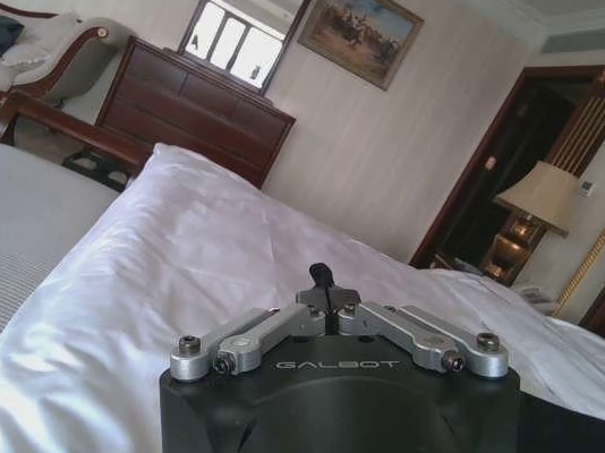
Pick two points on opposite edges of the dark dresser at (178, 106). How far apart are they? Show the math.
Real size: about 114.6 cm
Endpoints: (113, 81), (280, 146)
Apparent size = sqrt((280 - 113)^2 + (146 - 81)^2) = 179 px
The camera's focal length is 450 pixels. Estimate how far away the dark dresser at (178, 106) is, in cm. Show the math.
Depth = focal length * real size / apparent size = 450 * 114.6 / 179 = 288.1 cm
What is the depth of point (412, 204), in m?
3.87
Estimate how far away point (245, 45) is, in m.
3.31
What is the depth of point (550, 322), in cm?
157.2
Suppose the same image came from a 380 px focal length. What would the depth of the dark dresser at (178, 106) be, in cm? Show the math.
Depth = focal length * real size / apparent size = 380 * 114.6 / 179 = 243.3 cm
